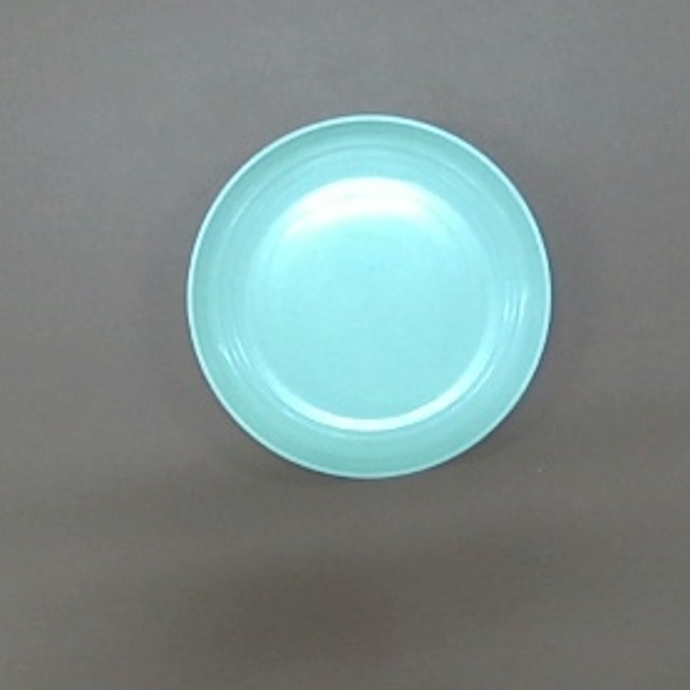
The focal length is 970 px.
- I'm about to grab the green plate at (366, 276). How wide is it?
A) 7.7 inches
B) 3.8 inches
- A
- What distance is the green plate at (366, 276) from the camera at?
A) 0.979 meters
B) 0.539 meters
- B
